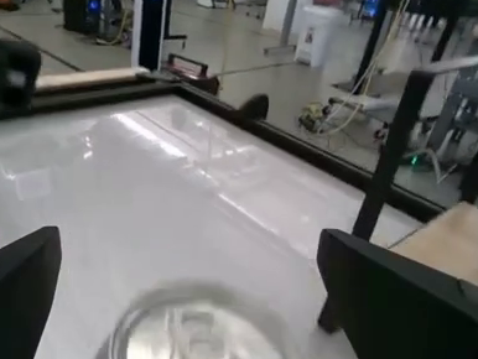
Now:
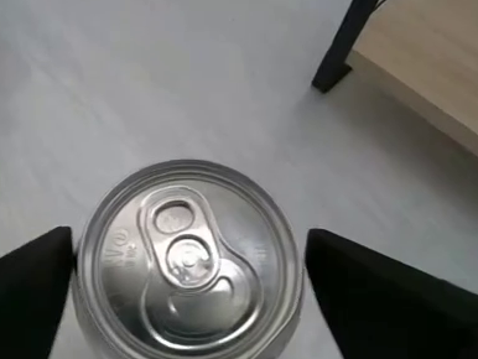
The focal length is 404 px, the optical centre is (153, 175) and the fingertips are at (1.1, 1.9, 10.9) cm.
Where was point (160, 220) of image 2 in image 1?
[184, 327]
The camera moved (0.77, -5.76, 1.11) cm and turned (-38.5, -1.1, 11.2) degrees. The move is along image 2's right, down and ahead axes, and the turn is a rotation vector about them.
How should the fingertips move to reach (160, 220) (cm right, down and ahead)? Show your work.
Match in image 1: (184, 327)
Lens distortion: small
Corrected for the turn = (184, 327) rotated by (38.5, 1.1, -11.2) degrees = (193, 37)
Parallax in y = 37 - 220 = -183 px
Pixels from centre = 37 - 175 = -138 px
Depth = (focal length * move down - pixels from centre * move ahead) / parallax = (404 * (-5.76) - (-138) * 1.11) / (-183) = (-2327.04 - (-153.18)) / (-183) = -2173.86 / (-183) = 11.9 cm
Right of the camera = (x - centre x) * depth / focal length = (160 - 153) * 11.9 / 404 = 0.2 cm
Down from the camera = (y - centre y) * depth / focal length = (220 - 175) * 11.9 / 404 = 1.3 cm
From the fingertips = (right, down, depth) - fingertips = (0.2, 1.3, 11.9) - (1.1, 1.9, 10.9) = (-0.9, -0.6, 1.0) cm
Would the fingertips close on that exact spot? maybe
